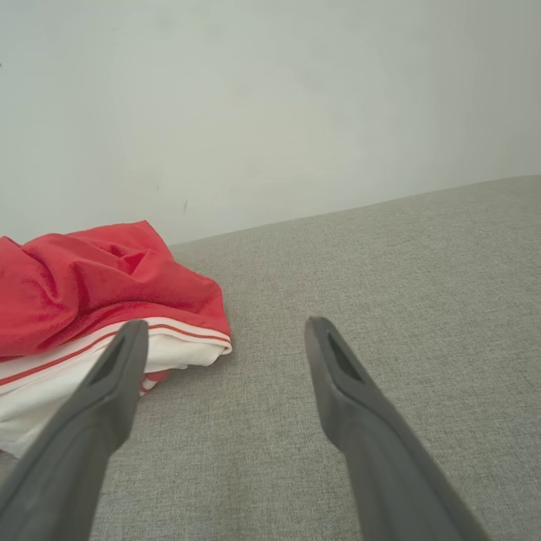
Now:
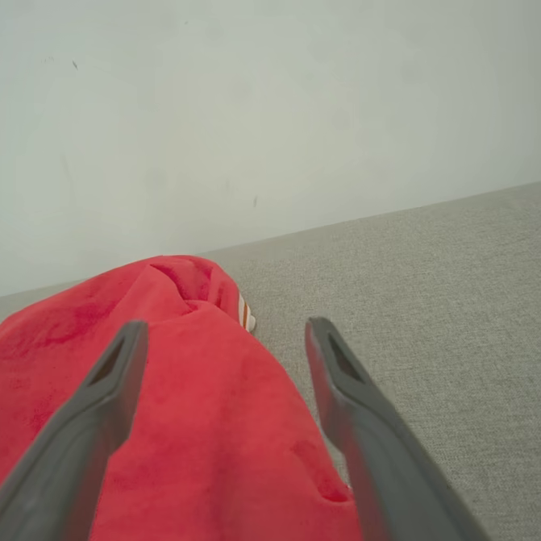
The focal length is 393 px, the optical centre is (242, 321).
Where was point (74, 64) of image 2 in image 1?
out of view
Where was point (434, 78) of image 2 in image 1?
[346, 94]
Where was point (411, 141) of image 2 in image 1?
[328, 152]
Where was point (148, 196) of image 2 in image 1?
[77, 197]
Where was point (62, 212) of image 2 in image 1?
out of view
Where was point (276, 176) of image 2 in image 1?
[204, 181]
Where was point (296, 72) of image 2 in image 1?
[219, 83]
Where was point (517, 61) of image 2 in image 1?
[417, 82]
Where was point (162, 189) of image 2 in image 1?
[91, 191]
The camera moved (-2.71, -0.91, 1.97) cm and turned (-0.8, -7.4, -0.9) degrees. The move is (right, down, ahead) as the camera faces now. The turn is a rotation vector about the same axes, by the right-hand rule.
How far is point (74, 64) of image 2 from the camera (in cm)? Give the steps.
In image 1: out of view, so can't triangulate
Estimated depth ≈ 53.1 cm
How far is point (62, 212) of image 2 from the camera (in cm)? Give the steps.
In image 1: out of view, so can't triangulate
Estimated depth ≈ 65.2 cm
